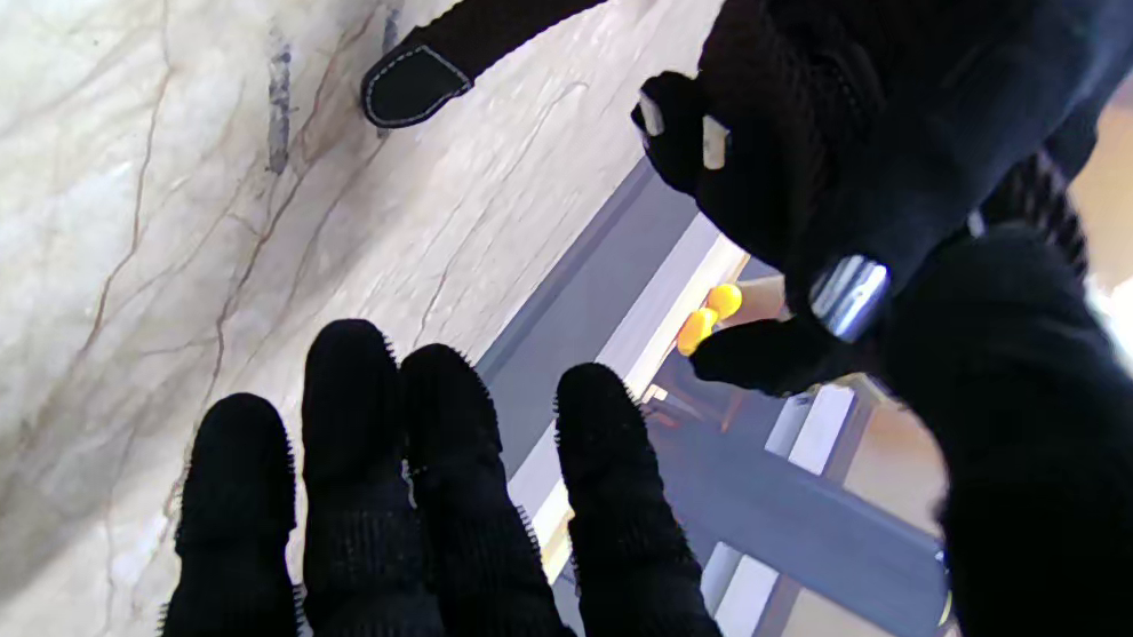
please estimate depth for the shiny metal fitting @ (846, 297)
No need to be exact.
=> About 13 cm.
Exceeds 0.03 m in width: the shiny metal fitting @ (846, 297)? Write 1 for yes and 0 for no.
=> 0
